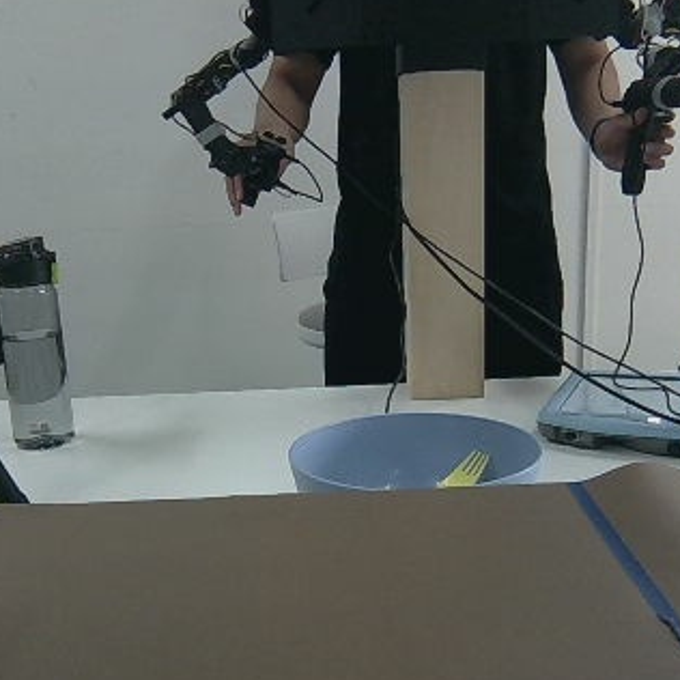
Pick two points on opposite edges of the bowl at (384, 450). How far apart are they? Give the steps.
Actual size ≈ 19.6 cm
Edge pixels: (289, 455), (538, 446)
Size in pixels = √((538 - 289)² + (455 - 446)²) = 249 px
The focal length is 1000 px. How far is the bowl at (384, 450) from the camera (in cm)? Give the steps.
Distance from the camera = focal length · actual size / size in pixels = 1000 · 19.6 / 249 = 78.7 cm
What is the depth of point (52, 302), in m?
1.10
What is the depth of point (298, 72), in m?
1.49
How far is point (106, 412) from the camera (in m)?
1.27
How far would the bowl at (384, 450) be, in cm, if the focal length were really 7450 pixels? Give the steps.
Distance from the camera = focal length · actual size / size in pixels = 7450 · 19.6 / 249 = 586.4 cm
